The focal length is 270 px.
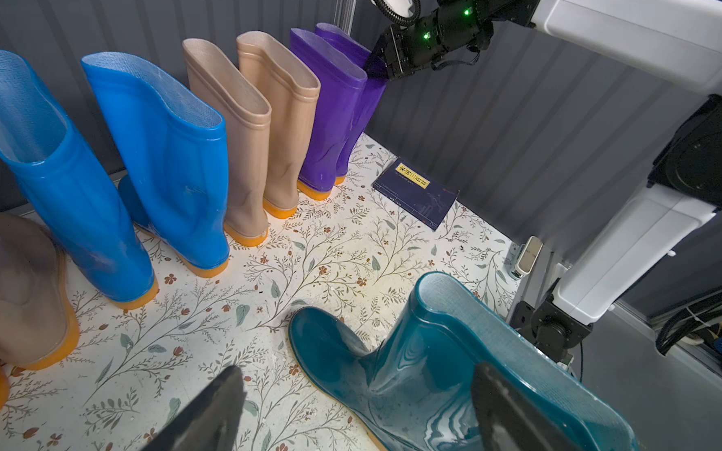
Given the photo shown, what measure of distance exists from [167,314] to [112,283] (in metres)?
0.085

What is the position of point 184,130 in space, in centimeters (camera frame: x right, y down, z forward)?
(-16.9, -8.5, 25.6)

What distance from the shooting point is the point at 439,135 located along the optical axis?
0.742m

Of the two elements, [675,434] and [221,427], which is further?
[675,434]

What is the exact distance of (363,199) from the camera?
0.645m

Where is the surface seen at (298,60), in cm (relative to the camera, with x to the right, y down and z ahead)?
(-8.9, -21.9, 38.2)

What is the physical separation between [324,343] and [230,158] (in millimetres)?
261

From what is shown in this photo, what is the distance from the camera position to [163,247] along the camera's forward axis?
0.452m

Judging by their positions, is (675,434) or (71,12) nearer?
(71,12)

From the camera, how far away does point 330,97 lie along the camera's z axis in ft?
1.428

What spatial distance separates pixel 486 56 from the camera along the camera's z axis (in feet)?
1.944

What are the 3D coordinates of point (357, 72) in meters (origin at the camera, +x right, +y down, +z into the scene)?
(-0.006, -0.218, 0.414)

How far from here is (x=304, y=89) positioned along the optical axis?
35.1 cm

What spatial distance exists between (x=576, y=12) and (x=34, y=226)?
0.730m

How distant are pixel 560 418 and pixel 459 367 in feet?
0.210

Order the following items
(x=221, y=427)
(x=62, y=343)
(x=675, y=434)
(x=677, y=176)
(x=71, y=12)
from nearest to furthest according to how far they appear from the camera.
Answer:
(x=221, y=427), (x=677, y=176), (x=62, y=343), (x=71, y=12), (x=675, y=434)

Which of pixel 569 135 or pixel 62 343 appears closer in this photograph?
pixel 62 343

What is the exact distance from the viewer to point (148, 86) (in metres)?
0.273

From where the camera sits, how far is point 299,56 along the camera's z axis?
43.9cm

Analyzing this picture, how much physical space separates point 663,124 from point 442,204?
397 mm

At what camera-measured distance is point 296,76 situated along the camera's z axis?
363mm

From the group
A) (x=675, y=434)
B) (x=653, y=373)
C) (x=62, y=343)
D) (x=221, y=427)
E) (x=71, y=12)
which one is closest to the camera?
(x=221, y=427)

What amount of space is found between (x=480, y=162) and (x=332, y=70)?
463 millimetres
